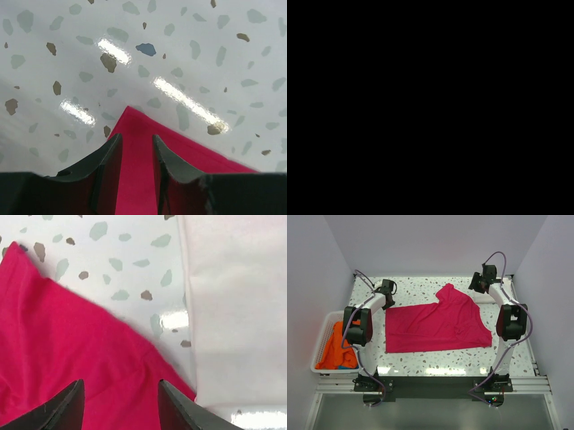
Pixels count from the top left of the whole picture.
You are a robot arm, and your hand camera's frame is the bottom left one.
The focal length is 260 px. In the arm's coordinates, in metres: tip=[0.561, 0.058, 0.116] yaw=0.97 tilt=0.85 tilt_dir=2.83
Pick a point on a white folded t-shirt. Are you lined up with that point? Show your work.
White folded t-shirt: pixel (250, 291)
Going straight down, the gripper lands at: (153, 368)
Gap right in the picture ≈ 0.076 m
Gap up in the picture ≈ 0.062 m
Picture right, in the arm's axes = (cos(yaw), sin(yaw)) = (cos(0.97), sin(0.97)) = (0.565, 0.825)
Picture up, in the arm's axes = (-sin(yaw), cos(yaw)) = (-0.825, 0.565)
Move = gap right × picture right + gap up × picture up = 0.076 × (0.565, 0.825) + 0.062 × (-0.825, 0.565) = (-0.008, 0.098) m
Target = tip + move = (0.561, 0.058) + (-0.008, 0.098) = (0.553, 0.156) m
Length of the move = √((-0.008)² + 0.098²) = 0.098 m
Lined up (within 0.02 m)? 0.098 ≥ 0.02, so no
